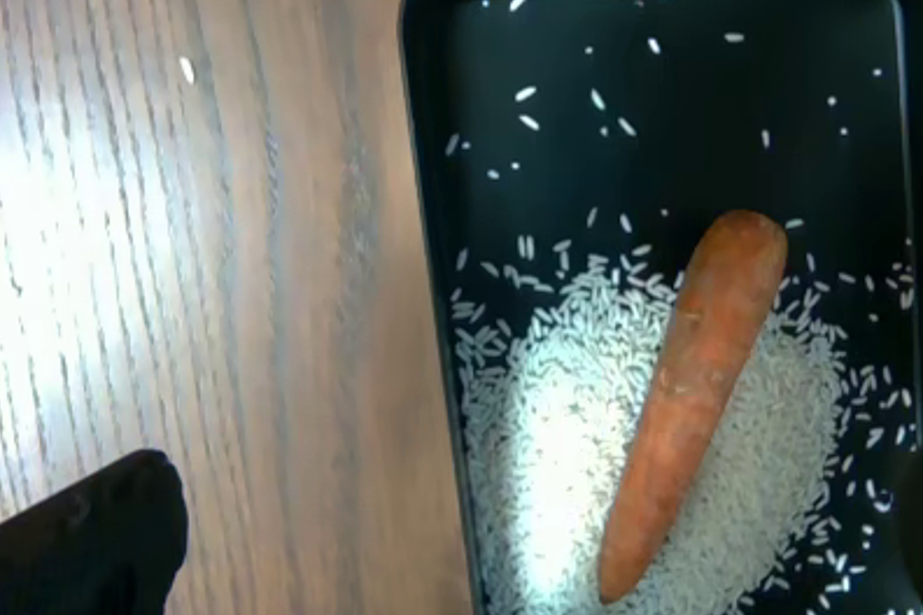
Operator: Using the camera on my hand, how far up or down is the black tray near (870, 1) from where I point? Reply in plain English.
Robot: The black tray is 2.6 centimetres up.
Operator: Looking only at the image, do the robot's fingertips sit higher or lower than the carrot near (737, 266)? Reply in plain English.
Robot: In the image, the robot's fingertips appear lower than the carrot near (737, 266).
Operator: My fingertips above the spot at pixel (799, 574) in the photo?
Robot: Yes.
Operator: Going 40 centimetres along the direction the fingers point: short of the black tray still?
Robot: No.
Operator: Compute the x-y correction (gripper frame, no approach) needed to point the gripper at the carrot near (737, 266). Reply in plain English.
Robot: Go 6.1 centimetres right and 3.8 centimetres down.
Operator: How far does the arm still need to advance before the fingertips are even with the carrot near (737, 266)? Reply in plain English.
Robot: About 12.3 centimetres, forward only.
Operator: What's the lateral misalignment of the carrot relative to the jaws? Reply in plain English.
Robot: It comes to 6.1 centimetres right.
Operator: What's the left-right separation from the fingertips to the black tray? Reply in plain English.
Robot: It's 11.6 centimetres right.
